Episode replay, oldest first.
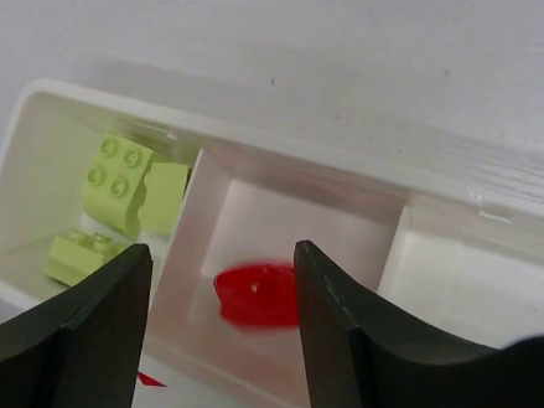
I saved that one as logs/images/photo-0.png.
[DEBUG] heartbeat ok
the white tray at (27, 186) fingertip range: 13 centimetres
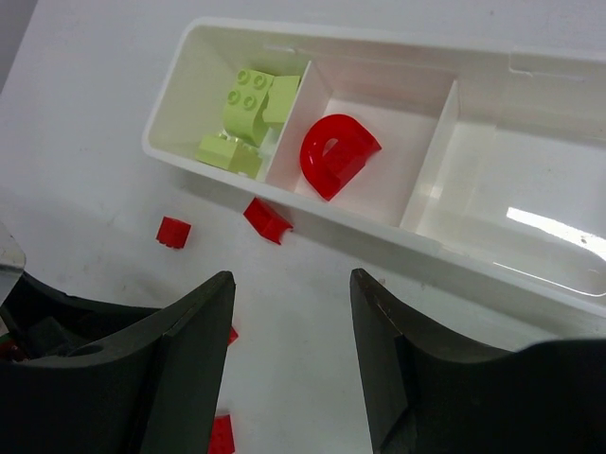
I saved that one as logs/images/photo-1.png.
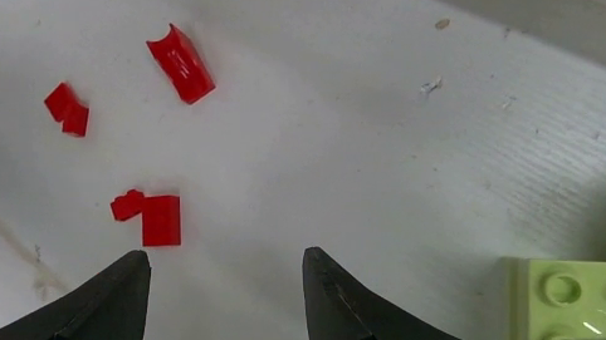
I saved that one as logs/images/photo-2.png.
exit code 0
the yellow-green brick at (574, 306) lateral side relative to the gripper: right
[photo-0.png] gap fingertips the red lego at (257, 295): 7 centimetres
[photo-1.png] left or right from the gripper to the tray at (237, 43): left
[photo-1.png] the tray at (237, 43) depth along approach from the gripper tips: 17 centimetres
